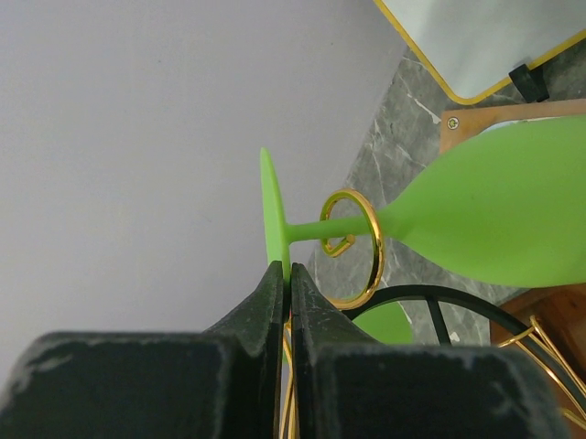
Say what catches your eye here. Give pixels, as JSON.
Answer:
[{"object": "green wine glass", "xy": [494, 206]}]

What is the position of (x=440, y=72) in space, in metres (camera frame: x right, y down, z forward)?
(0.141, -0.141, 0.336)

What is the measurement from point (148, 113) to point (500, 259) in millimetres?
342

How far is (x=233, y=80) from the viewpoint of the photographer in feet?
1.250

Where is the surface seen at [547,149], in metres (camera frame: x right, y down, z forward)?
(0.122, -0.035, 0.170)

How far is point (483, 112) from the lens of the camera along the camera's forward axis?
0.344 metres

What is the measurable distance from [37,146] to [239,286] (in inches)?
15.69

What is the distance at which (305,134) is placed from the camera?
0.472 m

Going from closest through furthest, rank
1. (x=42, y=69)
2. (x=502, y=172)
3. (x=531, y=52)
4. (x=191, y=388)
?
(x=191, y=388) < (x=502, y=172) < (x=531, y=52) < (x=42, y=69)

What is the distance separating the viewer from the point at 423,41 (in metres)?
0.327

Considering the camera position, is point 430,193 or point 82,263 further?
point 82,263

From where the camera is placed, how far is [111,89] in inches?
13.28

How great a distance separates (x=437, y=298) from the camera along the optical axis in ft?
0.964

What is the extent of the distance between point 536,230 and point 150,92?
1.128ft

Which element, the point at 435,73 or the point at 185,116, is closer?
the point at 435,73

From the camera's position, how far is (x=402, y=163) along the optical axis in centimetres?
45.7

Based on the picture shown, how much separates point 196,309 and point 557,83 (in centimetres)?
59.7

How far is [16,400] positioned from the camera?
0.030 metres
